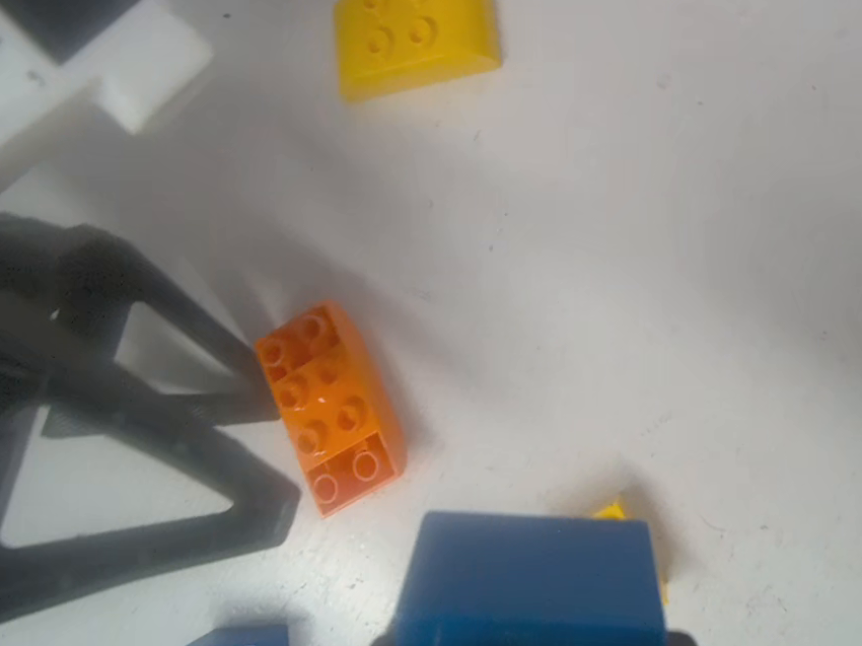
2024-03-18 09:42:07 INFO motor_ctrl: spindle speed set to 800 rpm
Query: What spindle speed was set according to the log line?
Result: 800 rpm
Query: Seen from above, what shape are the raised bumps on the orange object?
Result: Round
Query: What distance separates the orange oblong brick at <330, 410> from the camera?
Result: 23.1 cm
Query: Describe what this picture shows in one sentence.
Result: Orange and yellow toy bricks lie on a pale surface, with a dark open frame on the left and a blue object at the bottom.
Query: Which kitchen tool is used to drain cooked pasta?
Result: A colander
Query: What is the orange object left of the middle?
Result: A toy building brick
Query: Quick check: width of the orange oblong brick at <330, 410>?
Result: 3.6 cm
